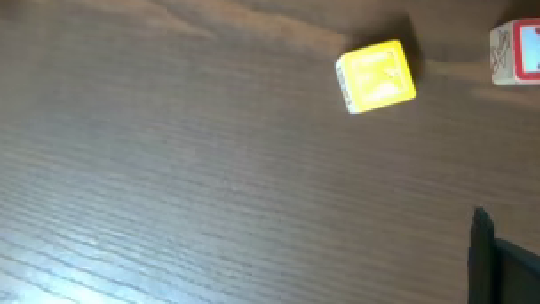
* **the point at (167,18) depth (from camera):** 0.33 m.
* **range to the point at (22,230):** 0.33 m.
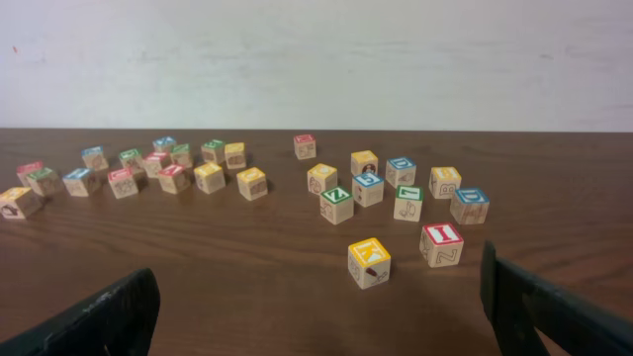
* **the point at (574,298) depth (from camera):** 0.07 m.
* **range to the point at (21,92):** 0.68 m.
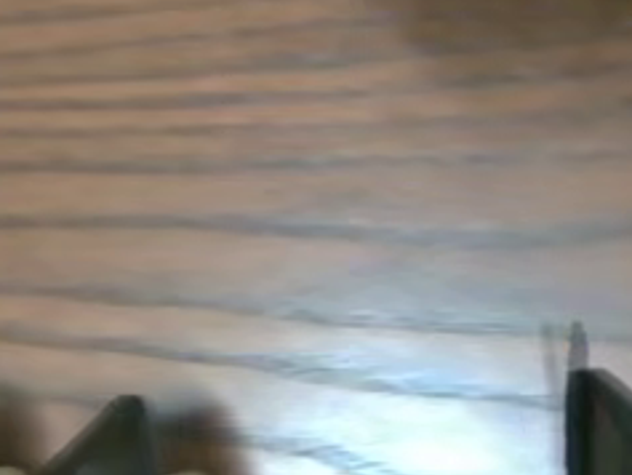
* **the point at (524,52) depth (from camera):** 0.16 m.
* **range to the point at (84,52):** 0.18 m.
